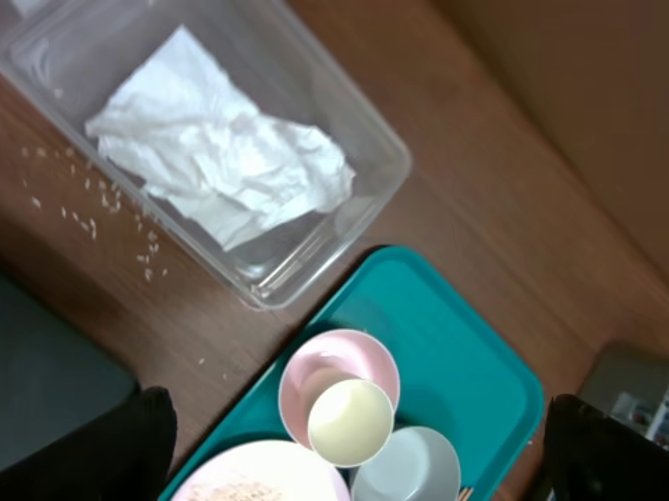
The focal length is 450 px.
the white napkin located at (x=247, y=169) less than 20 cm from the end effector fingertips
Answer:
No.
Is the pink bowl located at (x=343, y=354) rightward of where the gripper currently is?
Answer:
No.
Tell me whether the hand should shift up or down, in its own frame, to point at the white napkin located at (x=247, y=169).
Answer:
It's down.
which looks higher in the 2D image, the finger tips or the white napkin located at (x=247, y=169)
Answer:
In the 2D image, the white napkin located at (x=247, y=169) appears higher than the finger tips.
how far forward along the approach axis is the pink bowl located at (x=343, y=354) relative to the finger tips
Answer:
Close to 28.2 cm.
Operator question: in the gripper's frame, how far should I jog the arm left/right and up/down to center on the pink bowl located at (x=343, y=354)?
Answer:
Go 1.9 cm left and 21.1 cm down.
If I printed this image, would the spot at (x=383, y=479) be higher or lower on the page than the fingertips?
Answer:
In the image, the spot at (x=383, y=479) appears lower than the fingertips.
